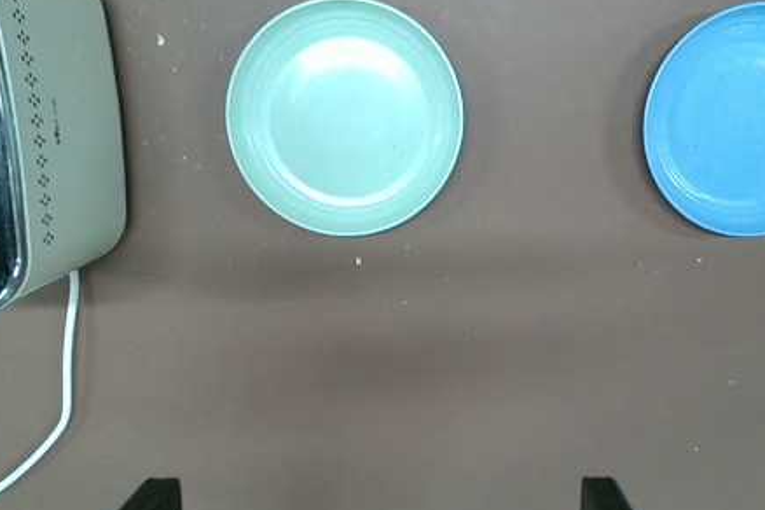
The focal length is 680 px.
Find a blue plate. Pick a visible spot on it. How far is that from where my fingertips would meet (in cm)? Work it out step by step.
Where the fingertips would meet: pixel (384, 492), depth: about 16.4 cm
Blue plate: pixel (757, 128), depth: about 58.7 cm
Forward = object depth - fingertip depth = 58.7 - 16.4 = 42.3 cm
Right of the fingertips: about 29.8 cm
Down from the fingertips: about -15.6 cm
Total distance = sqrt(forward^2 + right^2 + down^2) = sqrt(42.3^2 + 29.8^2 + (-15.6)^2) = 54.0 cm
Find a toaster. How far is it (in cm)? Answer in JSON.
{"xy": [11, 20], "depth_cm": 42.0}
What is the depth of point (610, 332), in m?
0.64
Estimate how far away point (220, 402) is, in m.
0.64
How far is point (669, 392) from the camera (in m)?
0.65
